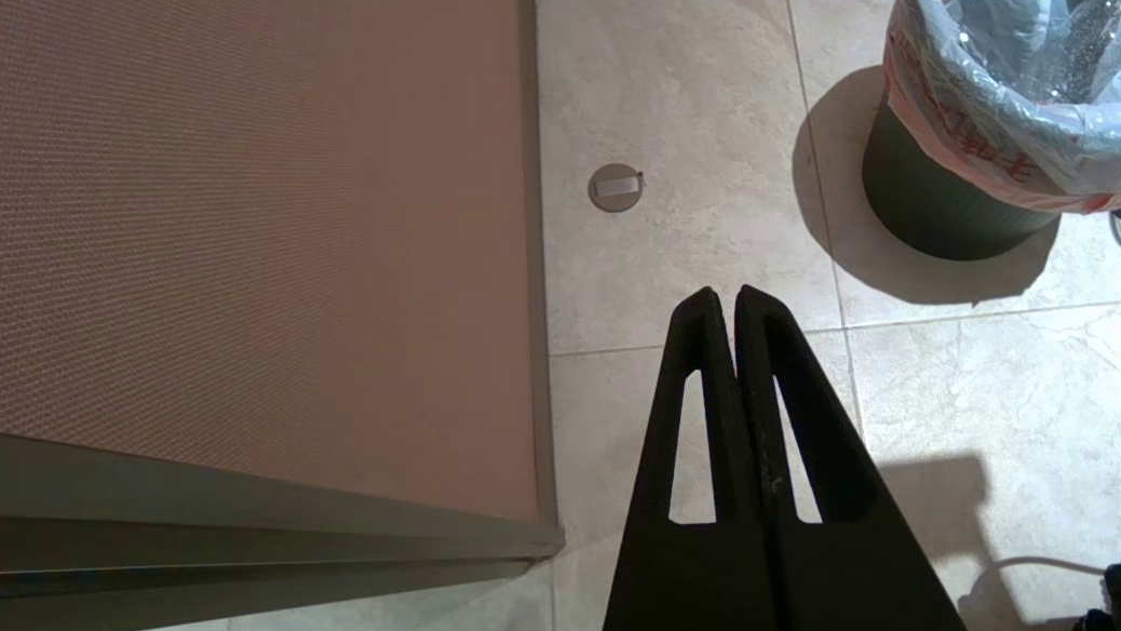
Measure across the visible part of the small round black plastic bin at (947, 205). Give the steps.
Actual span ≈ 17.6 cm
Edges: (865, 150), (1010, 248)
Apparent span = sqrt((1010 - 865)^2 + (248 - 150)^2) = 175 px
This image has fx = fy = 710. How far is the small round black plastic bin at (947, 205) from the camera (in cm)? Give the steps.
Distance = focal length * actual span / apparent span = 710 * 17.6 / 175 = 71.4 cm
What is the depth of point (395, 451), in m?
0.318
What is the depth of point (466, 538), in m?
0.380
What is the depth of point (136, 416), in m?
0.168
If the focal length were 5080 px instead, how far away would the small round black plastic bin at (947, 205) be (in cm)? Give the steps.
Distance = focal length * actual span / apparent span = 5080 * 17.6 / 175 = 510.9 cm
